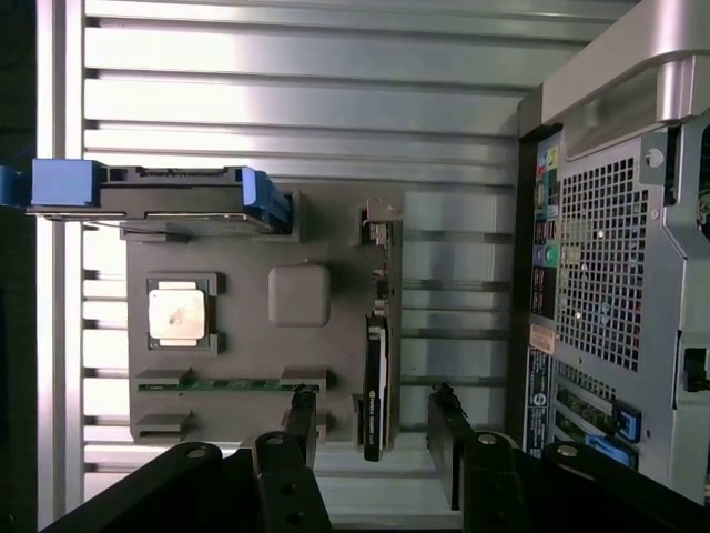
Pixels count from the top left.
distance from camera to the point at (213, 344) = 34 centimeters
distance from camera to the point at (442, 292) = 36 centimeters
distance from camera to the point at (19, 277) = 124 centimeters
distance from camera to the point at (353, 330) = 35 centimeters
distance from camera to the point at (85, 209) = 19 centimeters
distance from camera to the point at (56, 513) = 36 centimeters
